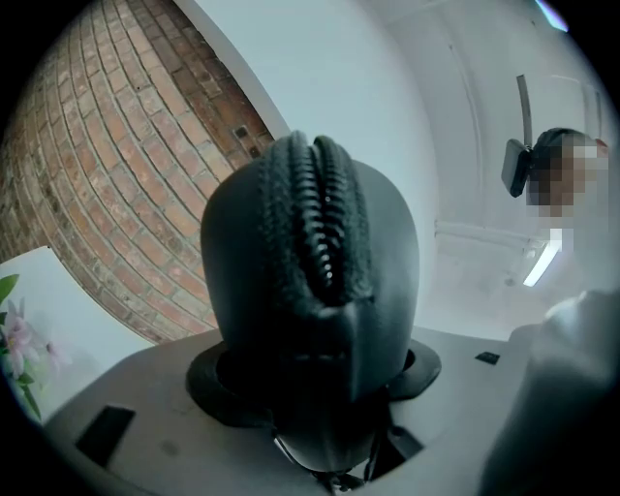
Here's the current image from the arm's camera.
Operator: How much extra distance from the camera does pixel (434,213) have compared with pixel (204,301), in cm?
Robot: The difference in camera distance, pixel (434,213) minus pixel (204,301), is 95.3 cm.
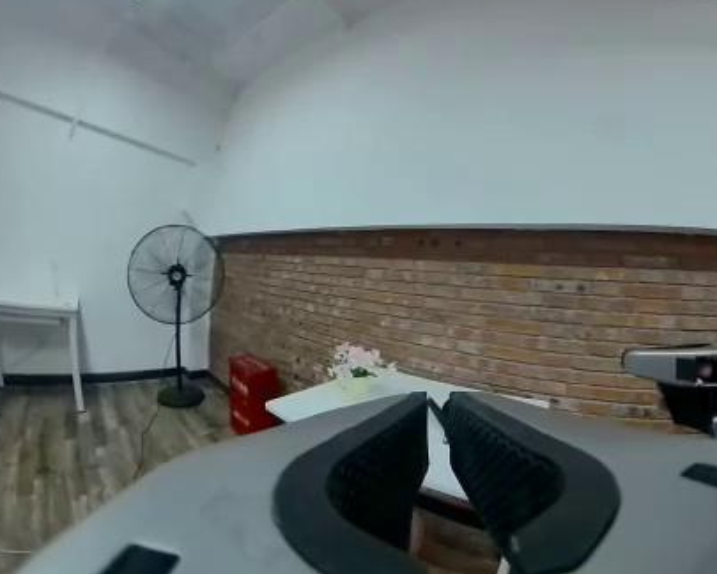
Operator: How much extra distance from the camera does pixel (496,116) have compared with pixel (473,410), in cm?
Robot: The difference in camera distance, pixel (496,116) minus pixel (473,410), is 80.2 cm.
